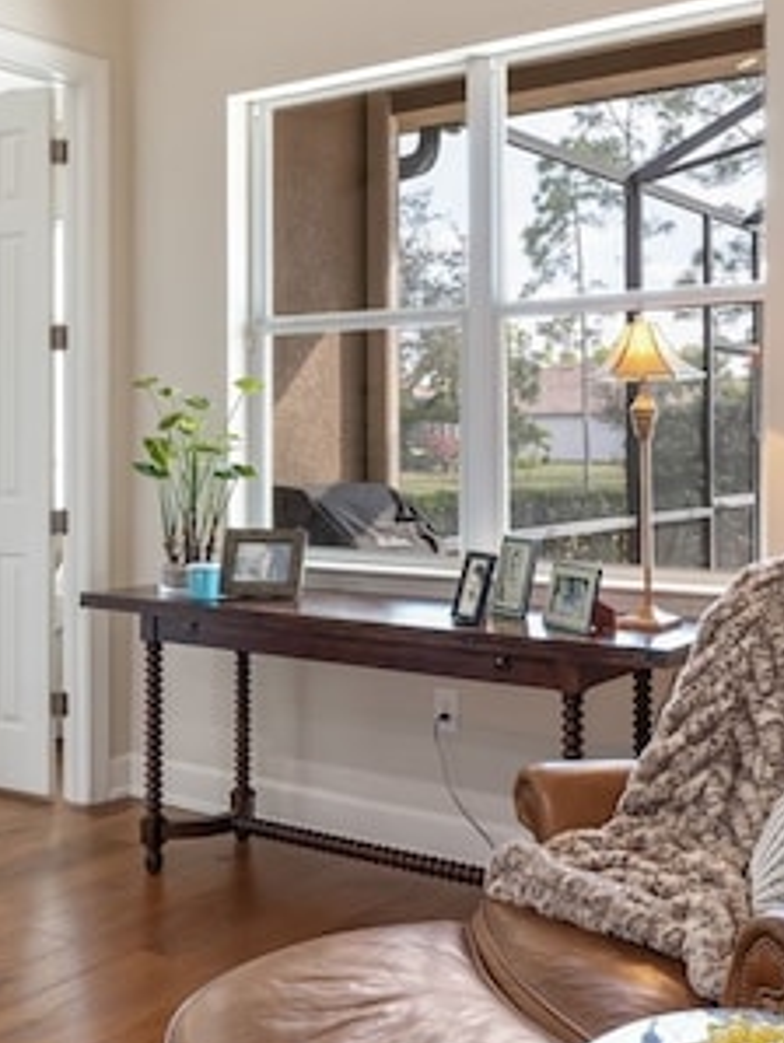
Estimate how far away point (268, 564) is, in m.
3.51
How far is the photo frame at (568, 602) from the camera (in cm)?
284.2
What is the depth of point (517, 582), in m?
3.05
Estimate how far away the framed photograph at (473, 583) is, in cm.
308.9
